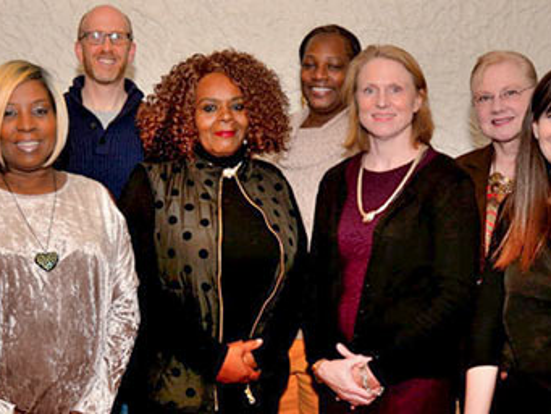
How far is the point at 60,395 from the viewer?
2.32m

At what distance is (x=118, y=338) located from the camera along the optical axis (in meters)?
2.40

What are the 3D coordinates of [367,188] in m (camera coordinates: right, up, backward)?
(0.29, 0.06, -2.64)

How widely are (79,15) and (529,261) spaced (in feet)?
10.8

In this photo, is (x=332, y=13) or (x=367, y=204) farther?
(x=332, y=13)

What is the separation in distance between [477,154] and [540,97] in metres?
0.72

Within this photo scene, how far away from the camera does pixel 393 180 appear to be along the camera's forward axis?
2.62 meters

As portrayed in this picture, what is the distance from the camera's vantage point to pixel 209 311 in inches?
105

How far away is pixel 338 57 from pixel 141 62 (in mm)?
1674

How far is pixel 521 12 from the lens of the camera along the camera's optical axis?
16.4ft

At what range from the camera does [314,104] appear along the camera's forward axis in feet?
11.6

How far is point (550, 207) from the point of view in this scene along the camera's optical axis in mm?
2396

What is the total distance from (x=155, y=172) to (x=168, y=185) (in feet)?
0.21

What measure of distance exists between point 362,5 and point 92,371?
10.6 feet

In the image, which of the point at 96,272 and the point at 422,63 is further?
the point at 422,63

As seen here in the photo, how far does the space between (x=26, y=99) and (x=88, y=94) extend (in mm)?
1118

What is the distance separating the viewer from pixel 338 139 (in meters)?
3.36

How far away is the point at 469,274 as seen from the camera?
250 centimetres

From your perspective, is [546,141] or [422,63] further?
[422,63]

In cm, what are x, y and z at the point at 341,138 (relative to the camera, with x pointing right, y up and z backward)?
(26, 28, -336)

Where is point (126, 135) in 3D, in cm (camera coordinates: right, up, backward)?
(-59, 29, -328)
